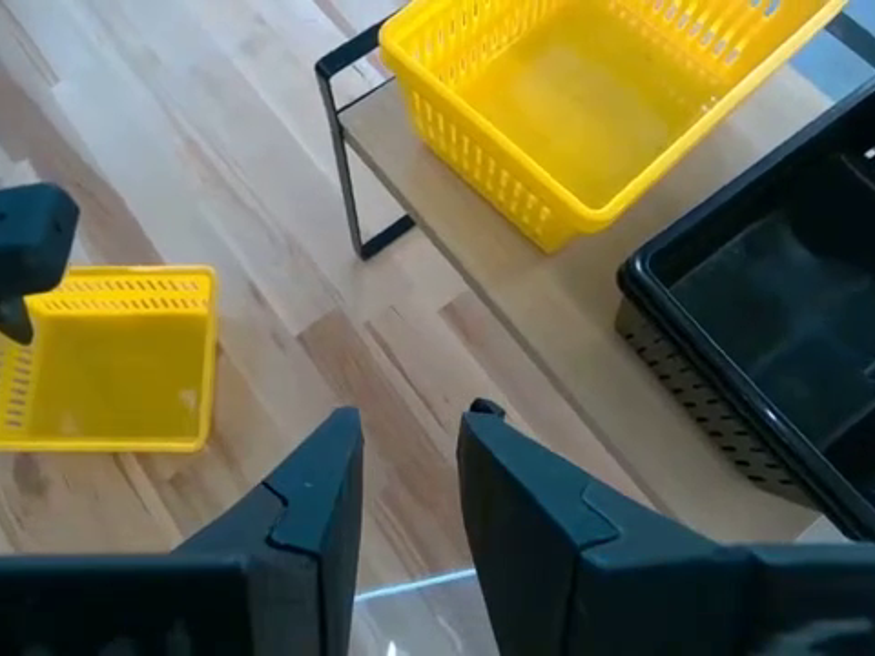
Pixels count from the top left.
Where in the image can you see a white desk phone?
not in view
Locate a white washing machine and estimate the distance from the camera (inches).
no white washing machine in view
